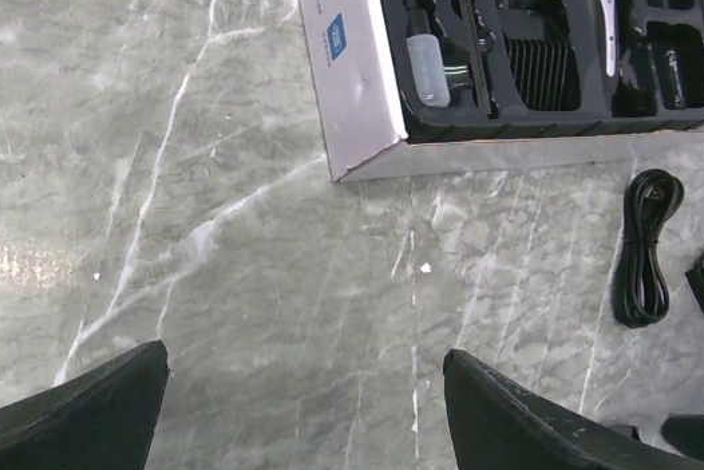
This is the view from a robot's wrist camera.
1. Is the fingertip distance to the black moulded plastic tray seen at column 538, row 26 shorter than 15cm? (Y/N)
N
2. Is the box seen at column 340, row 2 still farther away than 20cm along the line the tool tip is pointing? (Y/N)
N
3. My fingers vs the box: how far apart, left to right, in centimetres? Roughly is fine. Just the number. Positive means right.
1
